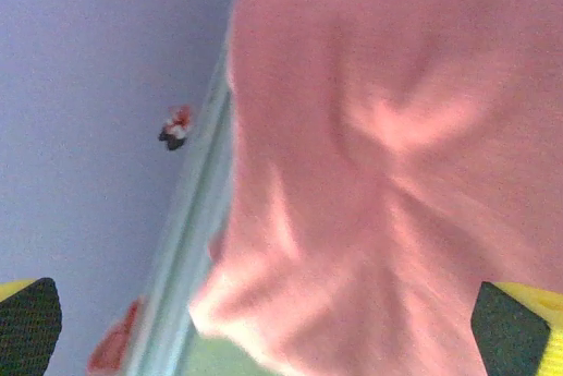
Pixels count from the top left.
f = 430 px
<question>does the gripper need to shift left to line up with the pink shirt located at (412, 132)</question>
<answer>no</answer>
<question>How far ahead of your fingertips is the pink shirt located at (412, 132), counting only the way the gripper faces? A rough figure will do.</question>
<answer>6 cm</answer>
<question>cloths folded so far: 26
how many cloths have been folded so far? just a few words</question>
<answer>26 cloths</answer>
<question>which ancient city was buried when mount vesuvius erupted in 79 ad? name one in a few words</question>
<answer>pompeii</answer>
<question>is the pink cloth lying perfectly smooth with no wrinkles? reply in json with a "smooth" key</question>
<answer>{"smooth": false}</answer>
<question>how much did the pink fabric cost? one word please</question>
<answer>unknown</answer>
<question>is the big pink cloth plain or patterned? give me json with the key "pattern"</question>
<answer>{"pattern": "plain"}</answer>
